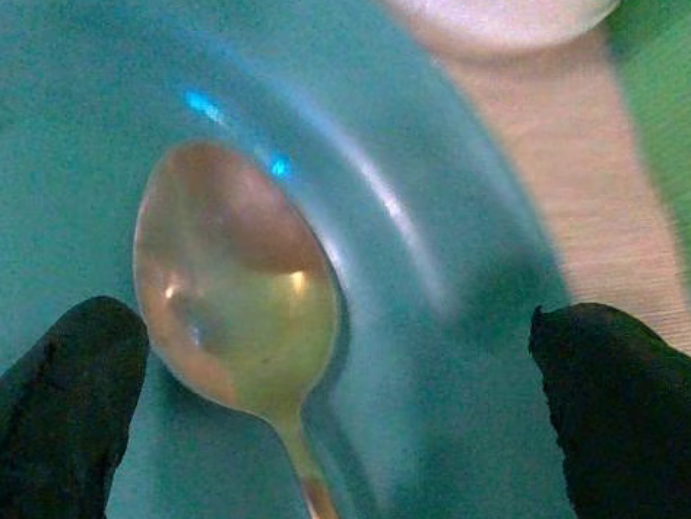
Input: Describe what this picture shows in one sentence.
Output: A shiny metal spoon rests on a teal, glossy, curved-edged dish between two dark gripper fingers, with a tan surface, a white rounded object and something green at the upper right.
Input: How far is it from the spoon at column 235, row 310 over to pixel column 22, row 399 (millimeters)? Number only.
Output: 49
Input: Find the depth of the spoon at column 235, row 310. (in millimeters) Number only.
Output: 112
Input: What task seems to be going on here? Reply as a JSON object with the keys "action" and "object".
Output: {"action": "picking up or placing", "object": "spoon"}
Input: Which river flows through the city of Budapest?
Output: The Danube
